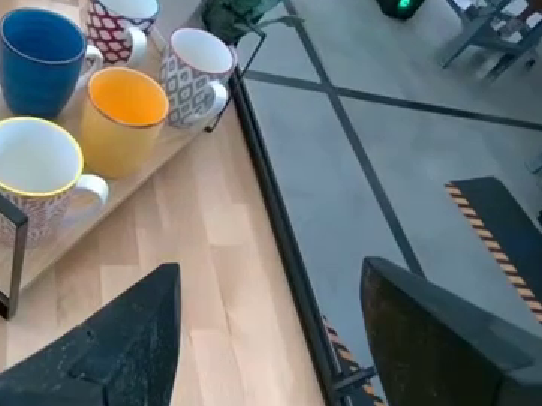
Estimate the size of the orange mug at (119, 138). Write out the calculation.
Actual size: about 11.8 cm
Opposite edges: (112, 177), (133, 70)
Size in pixels = sqrt((133 - 112)^2 + (177 - 70)^2) = 109 px
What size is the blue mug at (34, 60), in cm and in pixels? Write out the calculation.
Actual size: about 10.8 cm
Opposite edges: (3, 95), (71, 21)
Size in pixels = sqrt((71 - 3)^2 + (95 - 21)^2) = 100 px
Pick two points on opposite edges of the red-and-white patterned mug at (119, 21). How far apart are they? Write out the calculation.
Actual size: about 7.5 cm
Opposite edges: (87, 15), (150, 27)
Size in pixels = sqrt((150 - 87)^2 + (27 - 15)^2) = 64 px
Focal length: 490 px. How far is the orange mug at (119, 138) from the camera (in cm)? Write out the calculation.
Depth = focal length * actual size / size in pixels = 490 * 11.8 / 109 = 53.0 cm
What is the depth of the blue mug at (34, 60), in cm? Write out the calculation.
Depth = focal length * actual size / size in pixels = 490 * 10.8 / 100 = 52.9 cm
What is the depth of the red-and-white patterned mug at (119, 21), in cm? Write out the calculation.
Depth = focal length * actual size / size in pixels = 490 * 7.5 / 64 = 57.4 cm
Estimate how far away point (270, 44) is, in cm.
242.2
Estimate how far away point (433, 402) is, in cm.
7.4
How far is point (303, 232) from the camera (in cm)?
178.2
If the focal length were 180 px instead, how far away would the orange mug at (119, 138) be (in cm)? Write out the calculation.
Depth = focal length * actual size / size in pixels = 180 * 11.8 / 109 = 19.5 cm
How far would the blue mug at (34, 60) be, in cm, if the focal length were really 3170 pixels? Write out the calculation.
Depth = focal length * actual size / size in pixels = 3170 * 10.8 / 100 = 342.4 cm
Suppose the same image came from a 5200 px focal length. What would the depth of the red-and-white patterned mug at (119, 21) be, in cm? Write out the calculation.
Depth = focal length * actual size / size in pixels = 5200 * 7.5 / 64 = 609.4 cm
